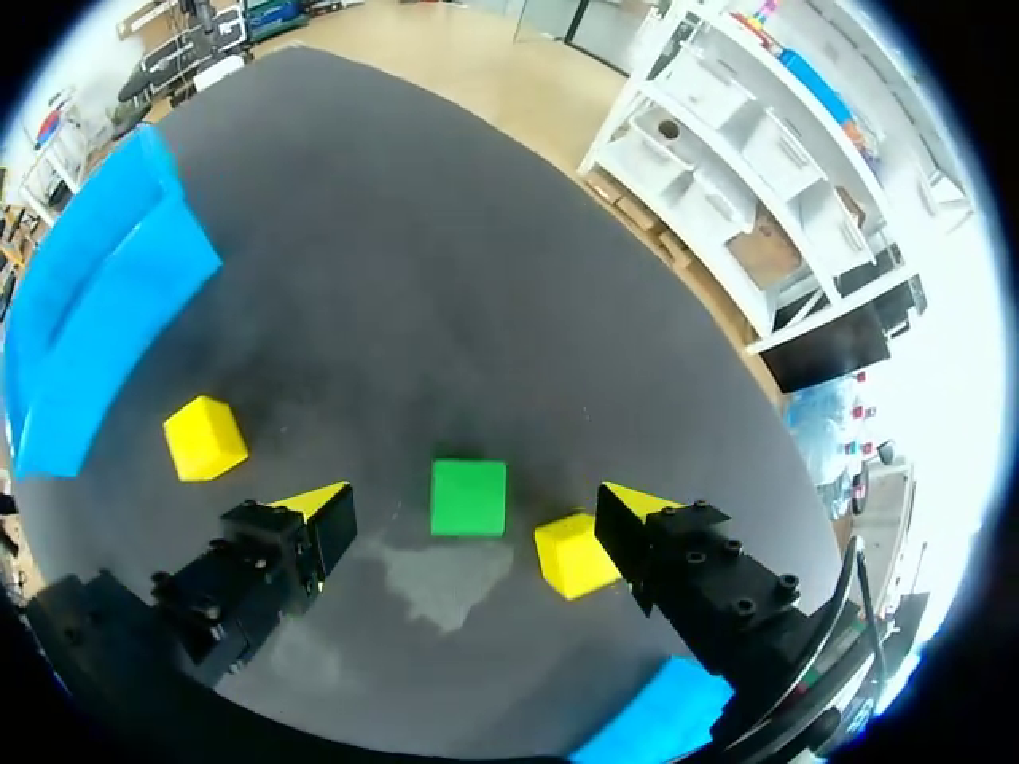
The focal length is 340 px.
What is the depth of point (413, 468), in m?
0.150
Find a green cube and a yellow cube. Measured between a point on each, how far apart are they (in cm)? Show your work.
Green cube: at (467, 497), depth ≈ 12.4 cm
Yellow cube: at (578, 554), depth ≈ 12.4 cm
Difference in the image plane ≈ 5.4 cm
Depth difference = 12.4 - 12.4 = 0.0 cm
Total distance = √(difference in the image plane² + depth difference²) = √(5.4² + 0.0²) = 5.4 cm
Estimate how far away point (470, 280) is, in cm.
18.1
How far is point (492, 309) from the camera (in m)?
0.178
